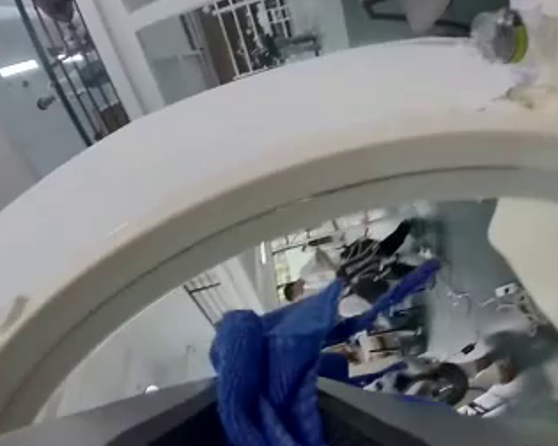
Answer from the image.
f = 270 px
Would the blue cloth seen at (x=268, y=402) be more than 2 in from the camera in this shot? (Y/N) Y
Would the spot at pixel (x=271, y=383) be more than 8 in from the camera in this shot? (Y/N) N
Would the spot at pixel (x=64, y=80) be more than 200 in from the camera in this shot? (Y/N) N
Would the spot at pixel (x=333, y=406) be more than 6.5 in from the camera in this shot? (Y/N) N
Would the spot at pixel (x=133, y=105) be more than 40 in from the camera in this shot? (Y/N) Y
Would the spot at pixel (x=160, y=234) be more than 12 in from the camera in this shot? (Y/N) N
